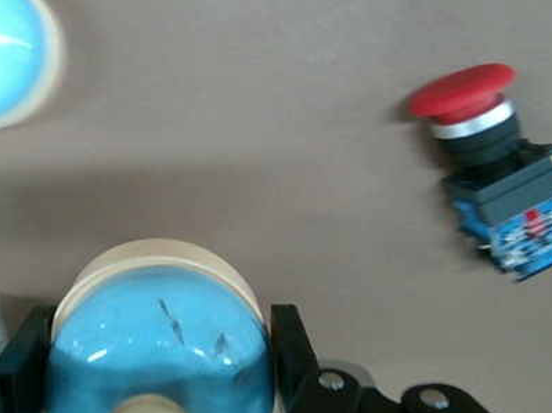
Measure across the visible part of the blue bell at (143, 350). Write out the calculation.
Actual size ≈ 5.4 cm
Edge pixels: (51, 350), (269, 350)
Size in the image = 269 − 51 = 218 px
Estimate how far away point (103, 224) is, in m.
0.227
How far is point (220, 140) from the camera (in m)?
0.224
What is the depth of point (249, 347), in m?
0.130
